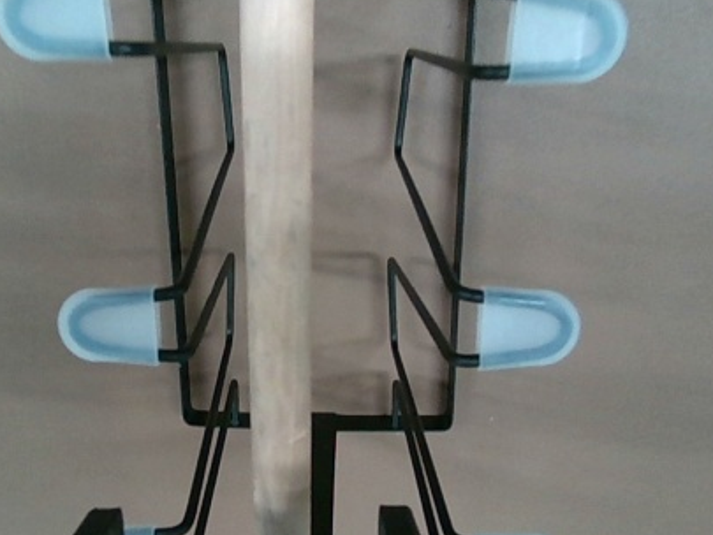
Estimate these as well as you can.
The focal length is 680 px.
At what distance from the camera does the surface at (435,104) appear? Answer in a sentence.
From the viewpoint of this photo, the surface at (435,104) is 296 mm away.

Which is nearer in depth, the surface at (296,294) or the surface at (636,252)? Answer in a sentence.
In the depth comparison of the surface at (296,294) and the surface at (636,252), the closer one is the surface at (296,294).

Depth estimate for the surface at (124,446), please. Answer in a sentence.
Seen from the camera, the surface at (124,446) lies at a depth of 345 mm.

